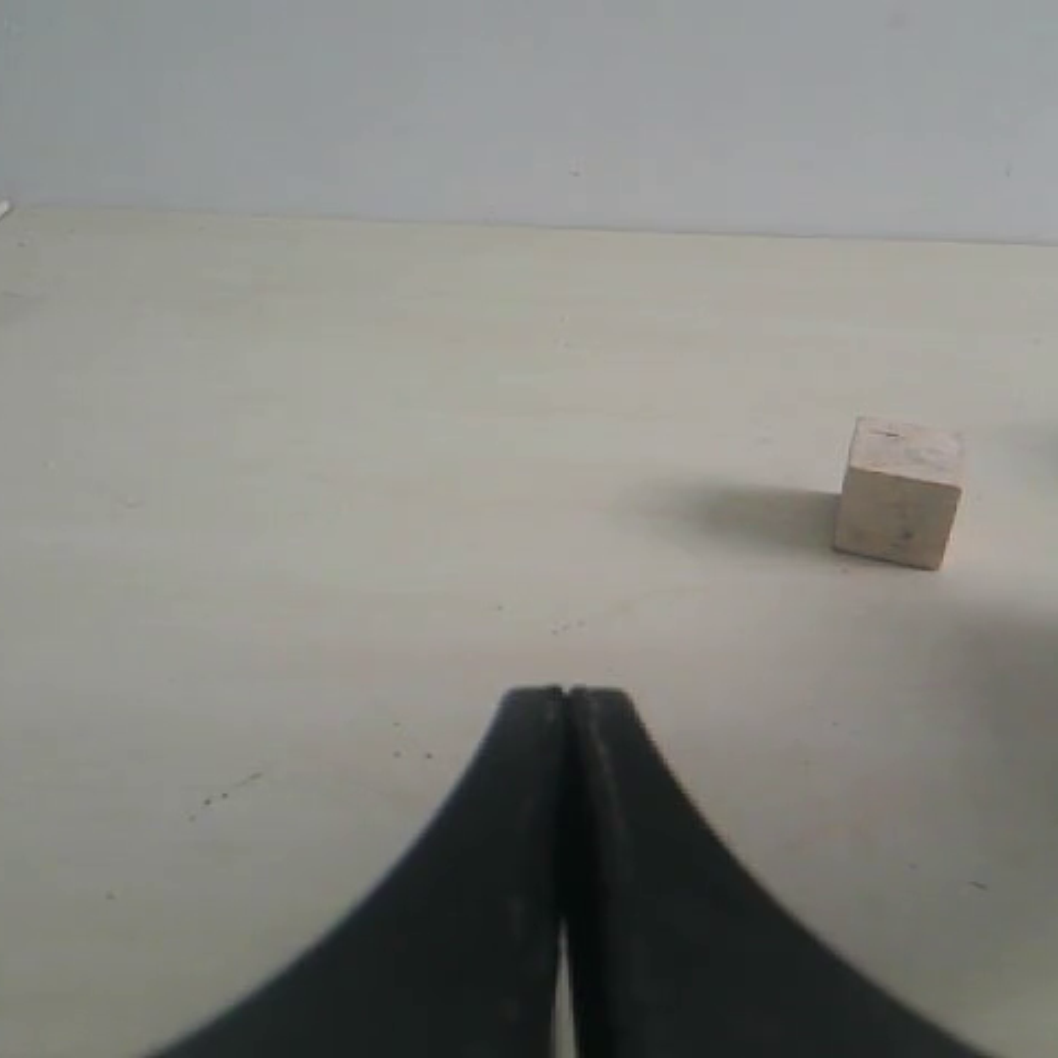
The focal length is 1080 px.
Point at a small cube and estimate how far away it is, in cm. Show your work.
Pixel: (900, 501)
Endpoints: (887, 561), (914, 425)
Span in the image = √((914 − 887)² + (561 − 425)²) = 139 px
Actual span ≈ 5.3 cm
Depth = focal length × actual span ÷ span in the image = 1080 × 5.3 ÷ 139 = 41.2 cm
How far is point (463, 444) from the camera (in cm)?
47.3
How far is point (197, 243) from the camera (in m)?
0.640
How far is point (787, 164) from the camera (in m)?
0.640
